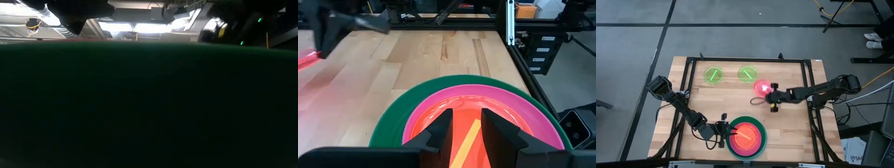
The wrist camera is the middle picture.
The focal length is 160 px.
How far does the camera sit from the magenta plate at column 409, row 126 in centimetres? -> Its depth is about 21.8 cm.
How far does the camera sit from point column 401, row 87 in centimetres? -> Its depth is about 34.1 cm.
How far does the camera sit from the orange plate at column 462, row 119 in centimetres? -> Its depth is about 24.8 cm.
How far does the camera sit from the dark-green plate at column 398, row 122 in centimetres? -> Its depth is about 23.8 cm.
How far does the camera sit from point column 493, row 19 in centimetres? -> Its depth is about 58.4 cm.
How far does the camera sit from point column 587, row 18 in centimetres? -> Its depth is about 51.3 cm.
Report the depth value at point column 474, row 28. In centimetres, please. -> It's roughly 56.1 cm from the lens.
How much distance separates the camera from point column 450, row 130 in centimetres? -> The camera is 8.2 cm from point column 450, row 130.
